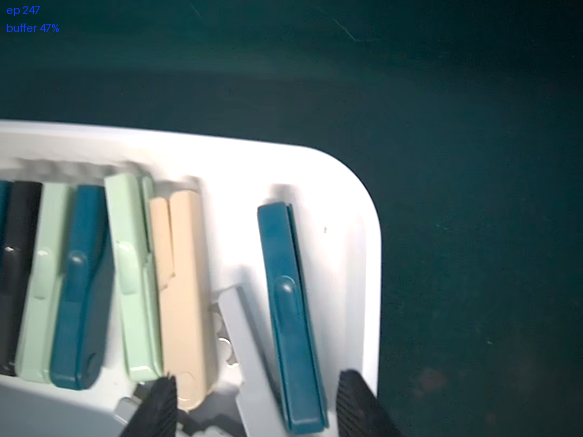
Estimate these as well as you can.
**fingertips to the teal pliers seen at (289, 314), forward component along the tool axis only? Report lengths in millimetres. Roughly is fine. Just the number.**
125

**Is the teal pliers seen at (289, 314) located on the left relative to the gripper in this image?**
no

